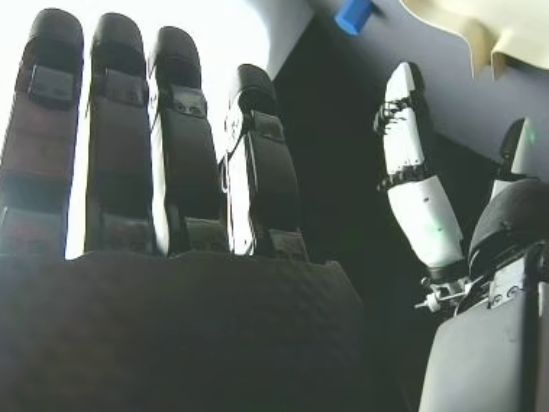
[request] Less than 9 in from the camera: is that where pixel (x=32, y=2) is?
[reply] no
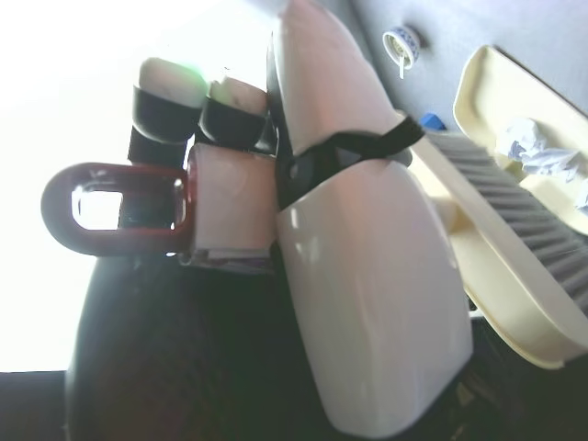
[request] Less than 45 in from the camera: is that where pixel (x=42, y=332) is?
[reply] yes
